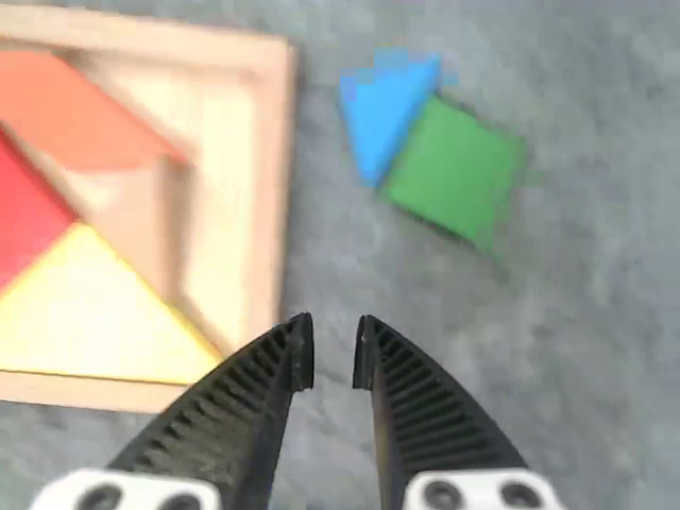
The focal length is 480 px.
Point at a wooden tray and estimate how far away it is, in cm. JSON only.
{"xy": [210, 87], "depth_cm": 15.7}
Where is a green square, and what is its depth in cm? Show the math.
Location: (452, 175)
Edges: (434, 222), (482, 125)
Apparent size = sqrt((482 - 434)^2 + (222 - 125)^2) = 108 px
Physical size: about 3.6 cm
Distance = focal length * physical size / apparent size = 480 * 3.6 / 108 = 16.0 cm
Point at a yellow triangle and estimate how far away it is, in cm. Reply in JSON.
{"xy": [79, 316], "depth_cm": 15.6}
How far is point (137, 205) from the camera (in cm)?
15.9
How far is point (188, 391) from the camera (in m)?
0.095
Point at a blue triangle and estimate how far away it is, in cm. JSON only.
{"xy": [384, 98], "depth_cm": 15.6}
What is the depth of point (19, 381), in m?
0.154
